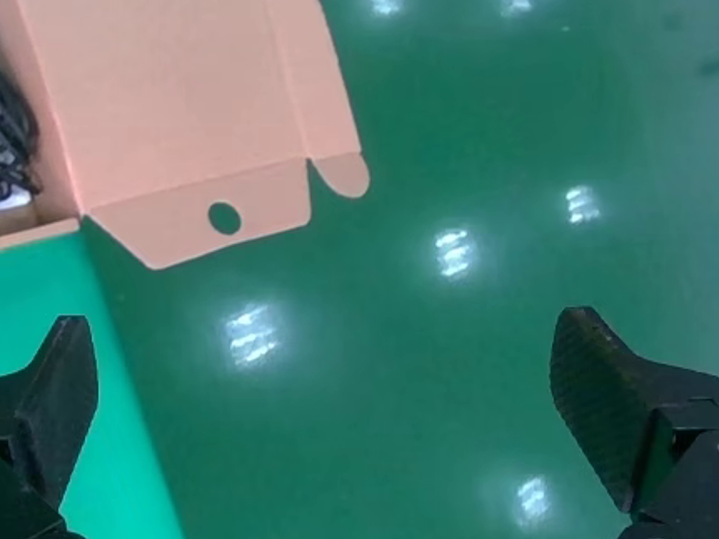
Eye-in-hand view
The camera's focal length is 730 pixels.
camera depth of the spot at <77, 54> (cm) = 41.1
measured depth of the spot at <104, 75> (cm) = 42.1
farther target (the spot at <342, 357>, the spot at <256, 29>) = spot at <342, 357>
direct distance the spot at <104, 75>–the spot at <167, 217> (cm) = 9.2
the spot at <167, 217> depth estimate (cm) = 44.3
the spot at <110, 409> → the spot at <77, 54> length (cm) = 22.5
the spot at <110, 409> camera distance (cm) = 46.5
